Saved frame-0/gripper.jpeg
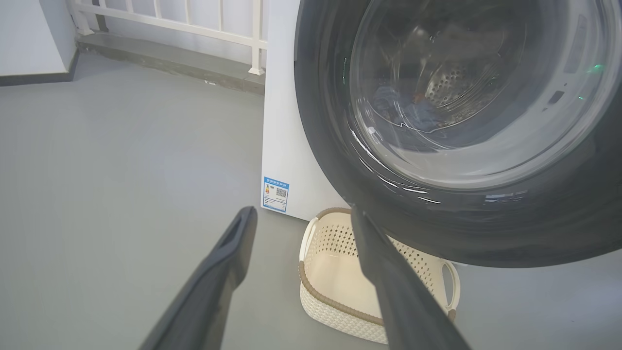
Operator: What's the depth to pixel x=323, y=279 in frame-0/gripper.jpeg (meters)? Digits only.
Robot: 0.55
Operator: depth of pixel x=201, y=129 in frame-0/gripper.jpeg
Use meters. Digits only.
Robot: 0.95
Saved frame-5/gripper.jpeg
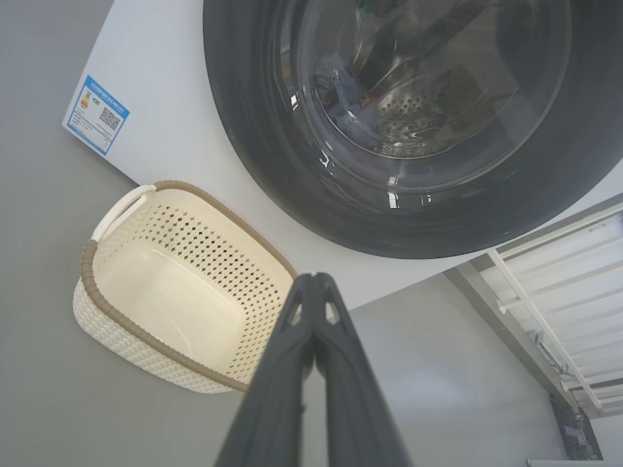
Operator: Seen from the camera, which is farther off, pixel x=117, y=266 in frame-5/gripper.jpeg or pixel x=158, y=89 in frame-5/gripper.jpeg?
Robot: pixel x=117, y=266 in frame-5/gripper.jpeg
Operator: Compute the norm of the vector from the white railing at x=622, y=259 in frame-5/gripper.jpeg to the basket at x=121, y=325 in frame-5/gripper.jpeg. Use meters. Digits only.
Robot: 1.94
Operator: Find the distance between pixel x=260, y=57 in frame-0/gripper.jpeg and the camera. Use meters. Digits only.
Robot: 1.21
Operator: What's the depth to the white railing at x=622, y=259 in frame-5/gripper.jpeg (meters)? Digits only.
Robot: 1.38
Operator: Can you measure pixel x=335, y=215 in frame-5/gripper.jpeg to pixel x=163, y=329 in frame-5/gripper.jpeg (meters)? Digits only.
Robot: 0.30
